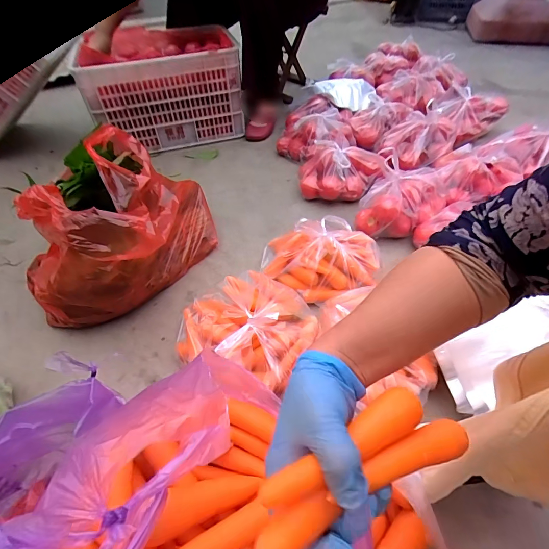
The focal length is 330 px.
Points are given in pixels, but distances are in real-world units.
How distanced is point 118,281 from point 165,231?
0.139 meters

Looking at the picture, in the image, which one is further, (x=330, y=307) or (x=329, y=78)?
(x=329, y=78)

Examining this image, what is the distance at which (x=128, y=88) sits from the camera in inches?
41.52

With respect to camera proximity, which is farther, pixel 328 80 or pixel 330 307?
pixel 328 80

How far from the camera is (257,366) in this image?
610mm

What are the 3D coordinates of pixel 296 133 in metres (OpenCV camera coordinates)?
(0.070, -0.452, 1.068)

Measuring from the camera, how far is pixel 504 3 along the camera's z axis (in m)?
1.519

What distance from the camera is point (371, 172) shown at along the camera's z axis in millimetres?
927

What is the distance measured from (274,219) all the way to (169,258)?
0.309 m

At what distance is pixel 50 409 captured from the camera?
17.01 inches

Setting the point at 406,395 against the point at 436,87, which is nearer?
the point at 406,395

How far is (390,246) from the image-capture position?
861 millimetres

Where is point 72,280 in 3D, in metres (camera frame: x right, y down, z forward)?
(-0.345, 0.011, 0.568)

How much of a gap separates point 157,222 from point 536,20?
1956 mm

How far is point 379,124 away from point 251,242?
0.596m

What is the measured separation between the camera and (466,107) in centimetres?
107.4

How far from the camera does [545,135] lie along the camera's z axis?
3.056ft

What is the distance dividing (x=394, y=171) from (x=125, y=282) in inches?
27.46

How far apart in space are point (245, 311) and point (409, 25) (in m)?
1.710

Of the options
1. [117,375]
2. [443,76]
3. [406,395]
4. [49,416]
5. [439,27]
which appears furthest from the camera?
[439,27]

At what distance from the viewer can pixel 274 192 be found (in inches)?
39.91

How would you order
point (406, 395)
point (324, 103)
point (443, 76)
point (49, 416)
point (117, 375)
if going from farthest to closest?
point (443, 76) > point (324, 103) > point (117, 375) > point (49, 416) > point (406, 395)

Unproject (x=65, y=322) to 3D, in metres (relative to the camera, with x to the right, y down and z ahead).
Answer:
(-0.421, 0.096, 0.669)
